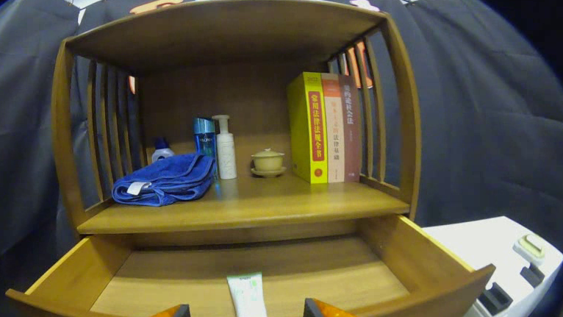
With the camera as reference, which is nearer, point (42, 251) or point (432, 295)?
point (432, 295)

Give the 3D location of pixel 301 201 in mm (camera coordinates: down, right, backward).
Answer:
(83, 35, -404)

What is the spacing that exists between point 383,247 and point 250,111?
1.749ft

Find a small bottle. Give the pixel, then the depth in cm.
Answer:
(162, 151), 62.2 cm

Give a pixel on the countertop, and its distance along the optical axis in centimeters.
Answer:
(253,209), 37.2 centimeters

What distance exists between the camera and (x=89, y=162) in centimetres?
86.2

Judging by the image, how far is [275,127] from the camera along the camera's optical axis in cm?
71.0

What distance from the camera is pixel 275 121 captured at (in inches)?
27.91

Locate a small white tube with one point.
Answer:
(247, 297)

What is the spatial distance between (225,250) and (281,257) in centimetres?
12.5

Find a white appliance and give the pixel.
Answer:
[503,282]

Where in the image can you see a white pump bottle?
(226, 149)

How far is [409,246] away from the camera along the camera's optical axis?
329mm

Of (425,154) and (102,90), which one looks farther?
(425,154)

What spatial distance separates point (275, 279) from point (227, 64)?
0.669 m

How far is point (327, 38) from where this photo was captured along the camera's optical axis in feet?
1.750

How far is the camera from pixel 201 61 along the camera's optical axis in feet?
2.047

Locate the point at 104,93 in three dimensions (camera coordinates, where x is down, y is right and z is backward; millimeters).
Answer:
(-205, -393, -437)

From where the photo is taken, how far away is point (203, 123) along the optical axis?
0.607 metres

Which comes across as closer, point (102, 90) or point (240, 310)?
point (240, 310)

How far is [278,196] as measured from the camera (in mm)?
444

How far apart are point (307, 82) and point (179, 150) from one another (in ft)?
1.386

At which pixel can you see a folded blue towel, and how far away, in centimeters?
(165, 181), 42.5 centimeters
